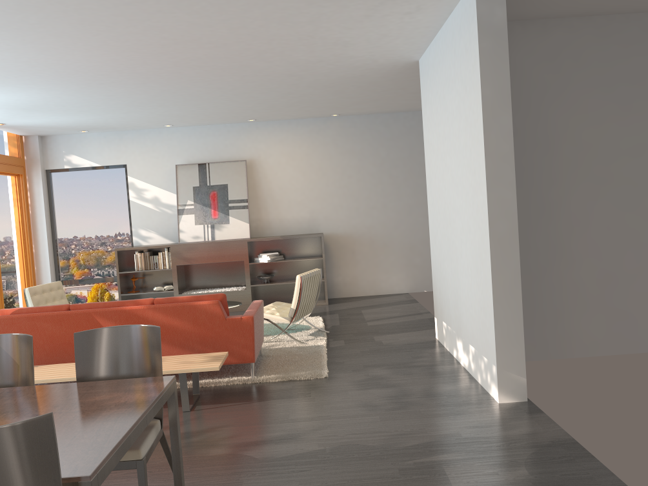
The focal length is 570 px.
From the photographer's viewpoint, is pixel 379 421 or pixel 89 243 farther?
pixel 89 243

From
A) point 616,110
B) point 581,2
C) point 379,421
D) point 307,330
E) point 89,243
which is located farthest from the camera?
point 89,243

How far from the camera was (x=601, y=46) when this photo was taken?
17.2 ft

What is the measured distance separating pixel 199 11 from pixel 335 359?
3521mm

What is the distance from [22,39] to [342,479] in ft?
14.1

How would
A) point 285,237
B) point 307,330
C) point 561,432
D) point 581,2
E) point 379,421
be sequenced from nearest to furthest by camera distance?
point 561,432 → point 379,421 → point 581,2 → point 307,330 → point 285,237

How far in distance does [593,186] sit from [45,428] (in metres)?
4.98

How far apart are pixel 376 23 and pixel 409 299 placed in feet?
17.2

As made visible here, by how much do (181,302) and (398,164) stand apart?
571cm

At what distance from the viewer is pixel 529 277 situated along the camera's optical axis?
17.5ft

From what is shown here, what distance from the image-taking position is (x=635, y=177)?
530cm

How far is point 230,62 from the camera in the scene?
593 cm

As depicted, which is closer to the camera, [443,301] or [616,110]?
[616,110]

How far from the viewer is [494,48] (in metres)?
4.18

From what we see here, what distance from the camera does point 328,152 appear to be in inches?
390

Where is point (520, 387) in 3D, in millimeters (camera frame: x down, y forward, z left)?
(1089, 4324, -1481)

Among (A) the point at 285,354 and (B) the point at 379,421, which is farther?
(A) the point at 285,354

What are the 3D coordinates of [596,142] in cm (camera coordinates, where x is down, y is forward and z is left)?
(-93, 527, -251)

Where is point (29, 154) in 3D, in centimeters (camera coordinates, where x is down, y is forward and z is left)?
(-150, 969, 500)

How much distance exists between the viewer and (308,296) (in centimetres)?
687

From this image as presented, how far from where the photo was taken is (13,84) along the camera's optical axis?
6243mm

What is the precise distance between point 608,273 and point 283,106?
515 centimetres

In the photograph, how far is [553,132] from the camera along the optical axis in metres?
5.26
